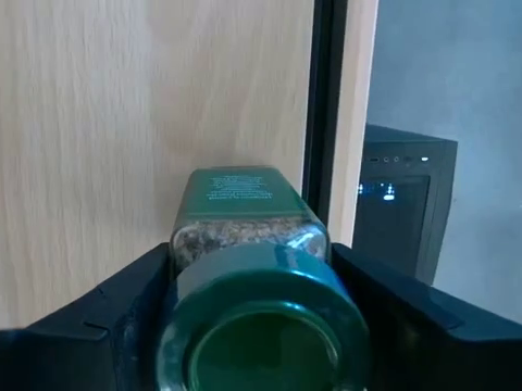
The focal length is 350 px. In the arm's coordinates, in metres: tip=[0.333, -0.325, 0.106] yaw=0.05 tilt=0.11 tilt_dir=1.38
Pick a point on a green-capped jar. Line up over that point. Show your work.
Green-capped jar: at (252, 276)
Going straight down, the gripper lands at: (253, 256)
Error right in the image ≈ -0.005 m
Error up in the image ≈ 0.014 m, ignoring height (the point only appears below the landing spot because of the viewpoint)
Image right, in the arm's axes = (cos(yaw), sin(yaw)) = (cos(0.05), sin(0.05)) = (0.999, 0.050)
Image up, in the arm's axes = (-sin(yaw), cos(yaw)) = (-0.050, 0.999)
Move = error right · image right + error up · image up = -0.005 · (0.999, 0.050) + 0.014 · (-0.050, 0.999) = (-0.006, 0.014) m
New position = tip + move = (0.333, -0.325) + (-0.006, 0.014) = (0.327, -0.311) m
Distance to move = √((-0.006)² + 0.014²) = 0.015 m
Already lined up (within 0.02 m)? 0.015 < 0.02, so yes
